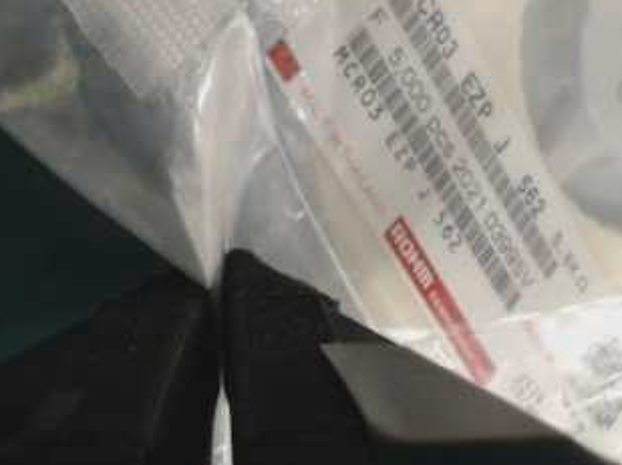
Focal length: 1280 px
range to point (502,25): 0.19 m
range to point (5,99): 0.16 m
range to point (282,109): 0.18 m
range to point (470,284): 0.19 m
range to point (381,135): 0.18 m
range to point (498,49): 0.19 m
point (395,276) z distance from camera: 0.19 m
